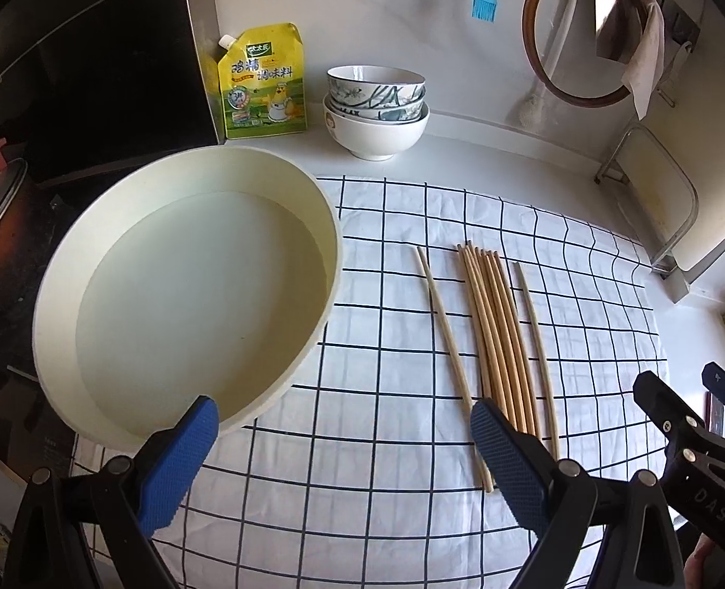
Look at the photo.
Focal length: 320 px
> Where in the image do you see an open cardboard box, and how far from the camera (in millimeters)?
No open cardboard box in view, so I can't say.
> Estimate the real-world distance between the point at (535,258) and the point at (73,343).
506 mm
